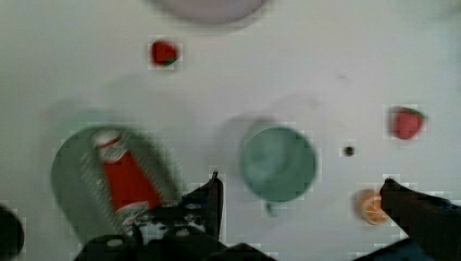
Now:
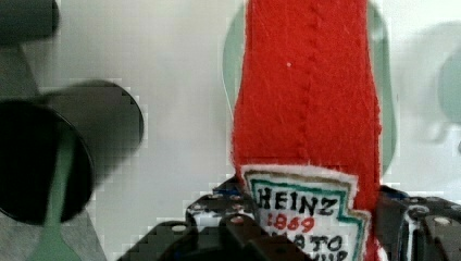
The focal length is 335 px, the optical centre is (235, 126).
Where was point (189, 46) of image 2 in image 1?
out of view
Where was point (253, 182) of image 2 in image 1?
moved
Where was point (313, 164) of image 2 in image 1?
out of view
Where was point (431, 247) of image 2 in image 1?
on the gripper
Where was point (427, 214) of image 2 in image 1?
on the gripper
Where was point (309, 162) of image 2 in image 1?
out of view
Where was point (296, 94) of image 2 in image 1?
out of view
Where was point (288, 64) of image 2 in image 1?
out of view
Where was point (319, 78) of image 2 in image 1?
out of view
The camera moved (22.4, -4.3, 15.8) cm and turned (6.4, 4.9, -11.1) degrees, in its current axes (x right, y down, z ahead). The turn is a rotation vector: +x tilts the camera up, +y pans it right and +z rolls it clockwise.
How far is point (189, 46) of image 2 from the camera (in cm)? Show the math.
Same point in image 1: out of view, so can't triangulate
Estimated depth ≈ 37.4 cm
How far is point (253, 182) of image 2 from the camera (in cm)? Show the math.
Same point in image 1: it moved, so can't triangulate
Estimated depth ≈ 13.1 cm
